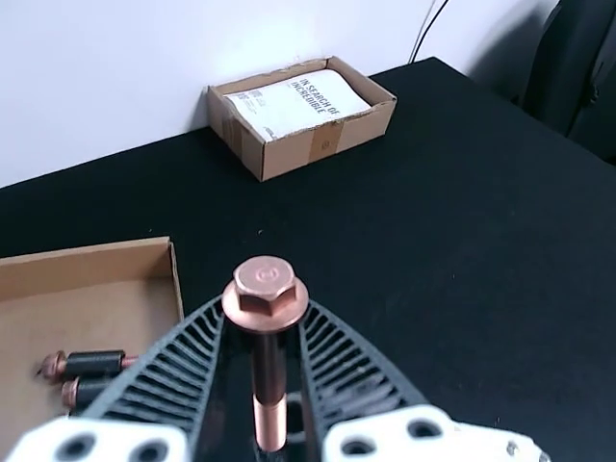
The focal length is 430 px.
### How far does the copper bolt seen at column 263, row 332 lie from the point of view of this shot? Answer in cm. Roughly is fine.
Depth: 11cm.

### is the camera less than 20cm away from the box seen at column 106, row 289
Nope.

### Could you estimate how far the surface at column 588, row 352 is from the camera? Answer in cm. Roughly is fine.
The depth is 39cm.

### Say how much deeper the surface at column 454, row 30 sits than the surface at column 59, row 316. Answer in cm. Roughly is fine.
Roughly 38cm.

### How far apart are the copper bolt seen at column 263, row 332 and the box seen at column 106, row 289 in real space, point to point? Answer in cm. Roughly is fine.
Roughly 33cm.

